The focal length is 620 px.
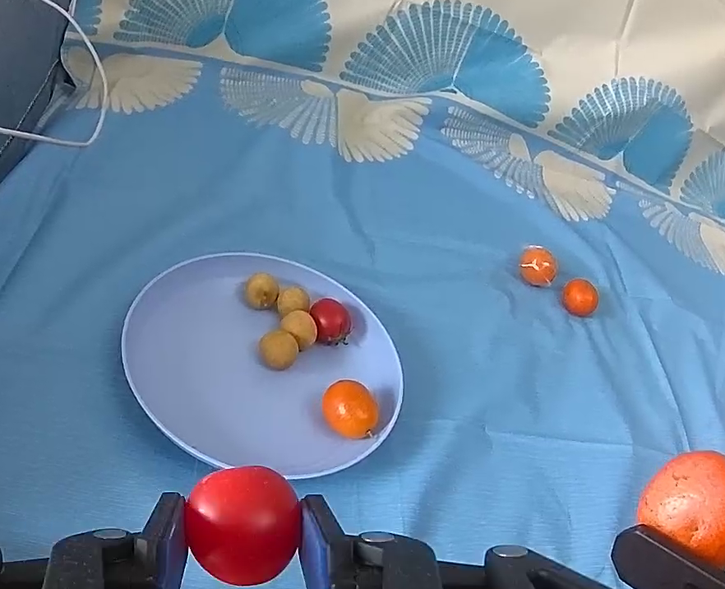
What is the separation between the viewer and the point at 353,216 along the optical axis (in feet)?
1.93

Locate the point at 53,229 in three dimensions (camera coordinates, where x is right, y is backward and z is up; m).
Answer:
(-0.247, -0.449, 0.057)

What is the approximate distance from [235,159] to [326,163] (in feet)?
0.31

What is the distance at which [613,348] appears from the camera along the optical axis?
1.894ft

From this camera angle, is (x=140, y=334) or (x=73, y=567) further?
(x=140, y=334)

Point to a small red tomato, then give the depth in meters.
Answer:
(331,322), 0.449 meters

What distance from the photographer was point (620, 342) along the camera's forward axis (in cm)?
58.8

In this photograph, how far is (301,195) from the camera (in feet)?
1.90

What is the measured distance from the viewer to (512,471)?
1.411 ft

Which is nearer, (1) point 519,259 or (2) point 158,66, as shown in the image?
(1) point 519,259

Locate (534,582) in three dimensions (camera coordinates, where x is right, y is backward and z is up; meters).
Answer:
(0.029, -0.087, -0.044)

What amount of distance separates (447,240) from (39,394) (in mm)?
405

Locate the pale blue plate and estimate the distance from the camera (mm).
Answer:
[198, 404], 380 mm

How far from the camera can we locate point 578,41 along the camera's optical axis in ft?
2.47

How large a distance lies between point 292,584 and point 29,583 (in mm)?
268

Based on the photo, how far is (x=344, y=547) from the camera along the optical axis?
10.4 cm

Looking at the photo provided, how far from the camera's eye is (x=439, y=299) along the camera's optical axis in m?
0.54

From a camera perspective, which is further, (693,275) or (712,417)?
(693,275)

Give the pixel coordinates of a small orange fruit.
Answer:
(350, 410)

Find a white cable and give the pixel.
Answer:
[103,90]

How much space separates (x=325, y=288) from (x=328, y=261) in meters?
0.06

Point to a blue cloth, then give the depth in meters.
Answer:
(510, 404), 0.476 meters
